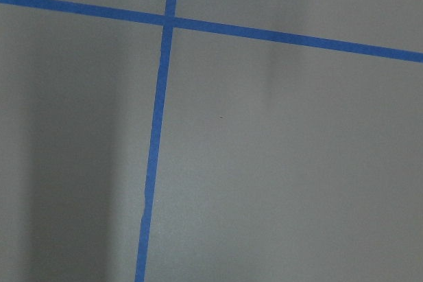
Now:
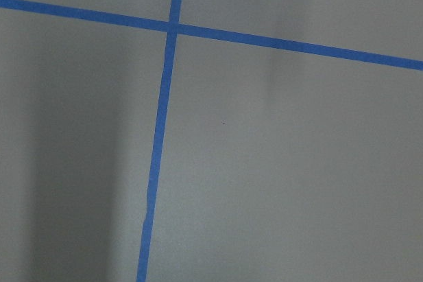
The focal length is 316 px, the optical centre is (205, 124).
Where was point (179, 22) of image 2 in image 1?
[175, 15]
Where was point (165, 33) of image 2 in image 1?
[161, 26]
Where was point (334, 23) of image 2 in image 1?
[332, 15]
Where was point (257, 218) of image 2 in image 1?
[256, 213]
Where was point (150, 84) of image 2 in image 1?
[146, 79]
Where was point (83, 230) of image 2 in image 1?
[81, 226]
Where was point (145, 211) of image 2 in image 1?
[143, 207]
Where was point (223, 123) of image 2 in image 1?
[221, 118]
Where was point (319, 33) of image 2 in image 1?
[318, 25]
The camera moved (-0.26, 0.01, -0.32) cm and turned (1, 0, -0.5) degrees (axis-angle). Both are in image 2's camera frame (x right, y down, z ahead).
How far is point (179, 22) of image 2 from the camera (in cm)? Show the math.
Match in image 1: (175, 15)
Lens distortion: small
With the camera's turn undone = (175, 15) rotated by (-1, 0, 0.5) degrees = (176, 21)
Parallax in x = 176 - 179 = -3 px, too small to triangulate
Estimated depth ≈ 32.4 cm
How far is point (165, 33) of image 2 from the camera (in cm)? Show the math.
Match in image 1: (161, 26)
Lens distortion: small
With the camera's turn undone = (161, 26) rotated by (-1, 0, 0.5) degrees = (162, 32)
Parallax in x = 162 - 165 = -3 px, too small to triangulate
Estimated depth ≈ 32.4 cm
